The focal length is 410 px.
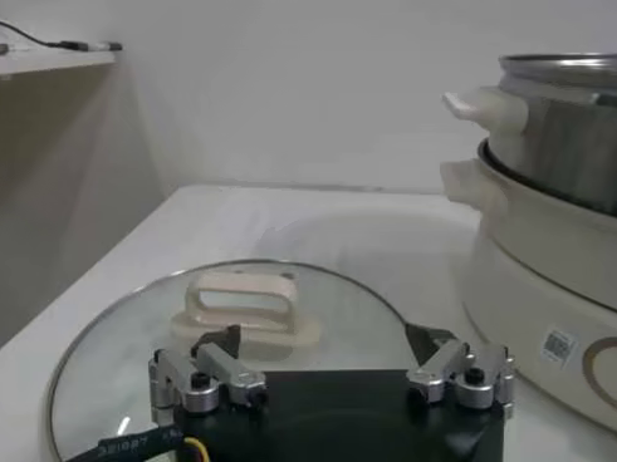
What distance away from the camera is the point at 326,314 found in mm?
382

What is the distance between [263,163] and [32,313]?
0.619 meters

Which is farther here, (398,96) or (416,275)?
(398,96)

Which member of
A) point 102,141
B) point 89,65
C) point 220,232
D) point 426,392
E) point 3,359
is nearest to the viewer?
point 426,392

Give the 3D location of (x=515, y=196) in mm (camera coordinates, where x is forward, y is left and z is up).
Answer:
(280, -140, 23)

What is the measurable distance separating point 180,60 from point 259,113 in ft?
0.468

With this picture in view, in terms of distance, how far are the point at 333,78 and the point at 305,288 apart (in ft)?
1.141

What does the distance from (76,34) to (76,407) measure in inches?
22.88

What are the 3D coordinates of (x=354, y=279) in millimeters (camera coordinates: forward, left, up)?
(441, -49, -51)

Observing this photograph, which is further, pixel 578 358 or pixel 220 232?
pixel 220 232

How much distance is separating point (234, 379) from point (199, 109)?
0.577 metres

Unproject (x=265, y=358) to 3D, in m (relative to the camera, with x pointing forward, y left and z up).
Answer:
(0.329, 0.034, -0.102)

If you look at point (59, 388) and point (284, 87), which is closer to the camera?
point (59, 388)

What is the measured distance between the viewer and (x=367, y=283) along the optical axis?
1.430ft

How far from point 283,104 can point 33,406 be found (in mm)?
500

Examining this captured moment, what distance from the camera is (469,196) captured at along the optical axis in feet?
1.009

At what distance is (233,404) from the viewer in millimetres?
156

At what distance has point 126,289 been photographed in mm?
419

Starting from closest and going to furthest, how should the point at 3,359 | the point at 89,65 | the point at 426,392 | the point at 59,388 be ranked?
the point at 426,392, the point at 59,388, the point at 3,359, the point at 89,65

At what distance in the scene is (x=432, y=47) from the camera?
580 millimetres

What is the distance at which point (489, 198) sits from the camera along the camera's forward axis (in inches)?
11.76

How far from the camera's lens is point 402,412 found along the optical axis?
0.150 m

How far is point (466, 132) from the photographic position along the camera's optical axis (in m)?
0.624
